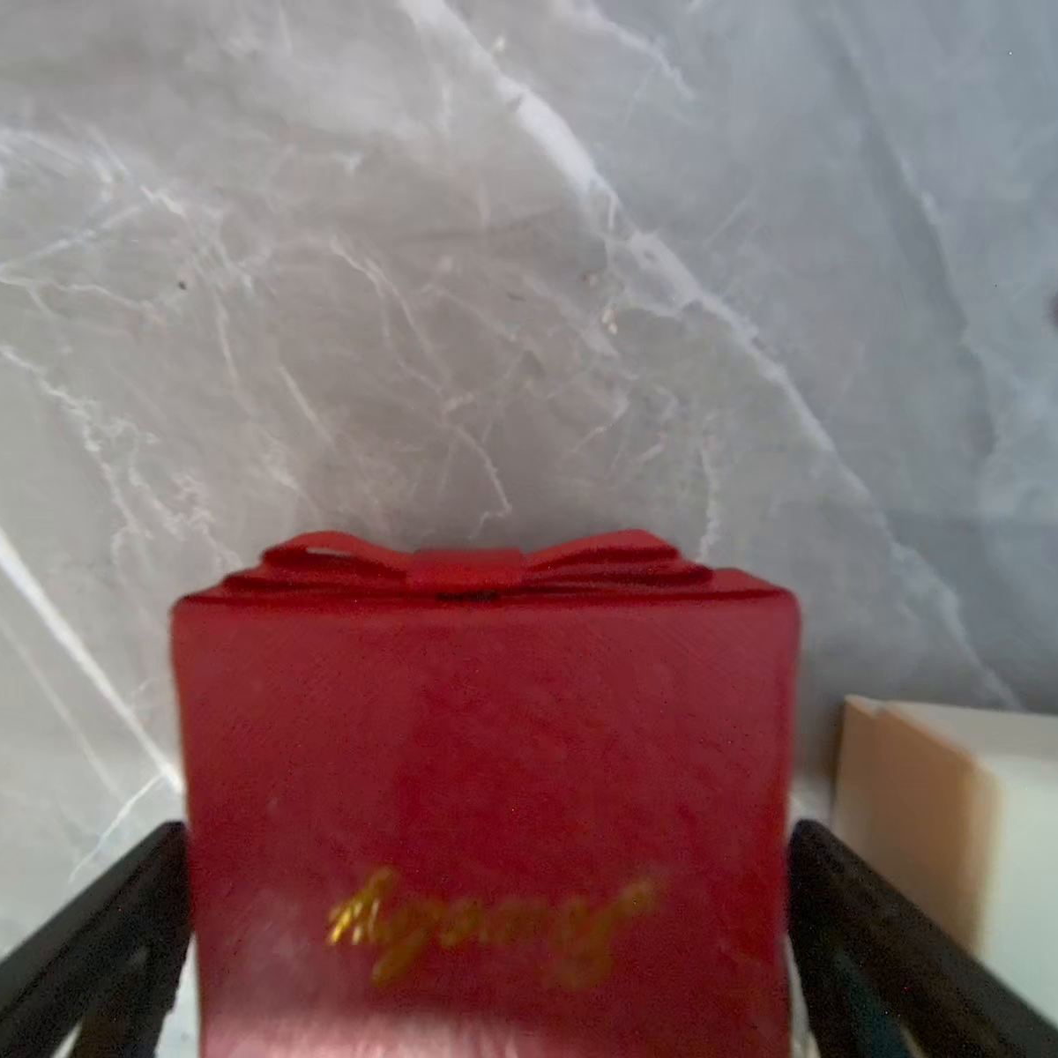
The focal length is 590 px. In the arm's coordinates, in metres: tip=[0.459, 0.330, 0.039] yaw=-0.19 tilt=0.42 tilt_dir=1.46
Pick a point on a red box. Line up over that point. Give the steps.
Red box: at (484, 740)
Spot straight below the gripper: (490, 854)
Error right in the picture ≈ -0.001 m
Error up in the picture ≈ 0.024 m
Picture right, in the arm's axes = (cos(yaw), sin(yaw)) = (cos(-0.19), sin(-0.19)) = (0.982, -0.189)
Picture up, in the arm's axes = (-sin(yaw), cos(yaw)) = (0.189, 0.982)
Move = error right × picture right + error up × picture up = -0.001 × (0.982, -0.189) + 0.024 × (0.189, 0.982) = (0.004, 0.024) m
New position = tip + move = (0.459, 0.330) + (0.004, 0.024) = (0.463, 0.354) m
Length of the move = √(0.004² + 0.024²) = 0.024 m
Lined up before the move (within 0.02 m)? 0.024 ≥ 0.02, so no
